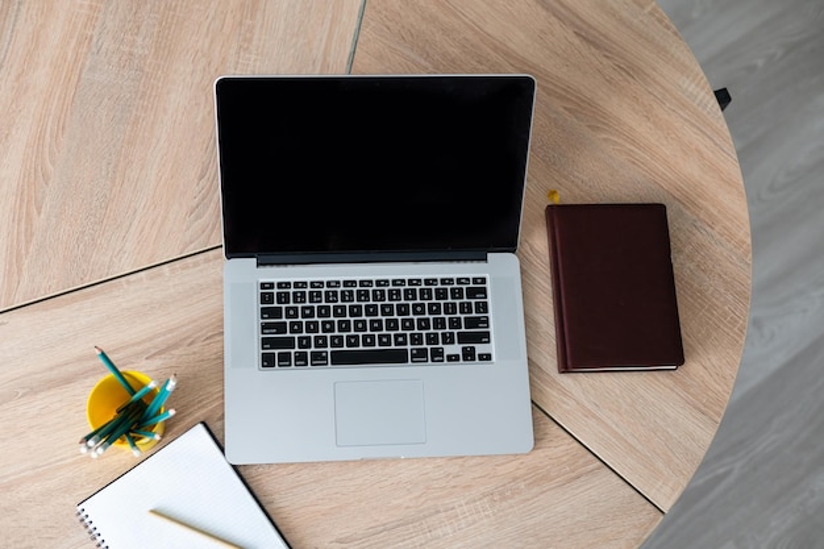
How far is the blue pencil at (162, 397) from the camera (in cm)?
100.6
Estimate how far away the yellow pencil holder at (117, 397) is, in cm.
104.4
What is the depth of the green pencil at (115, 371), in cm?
100.5
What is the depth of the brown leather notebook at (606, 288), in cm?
113.1
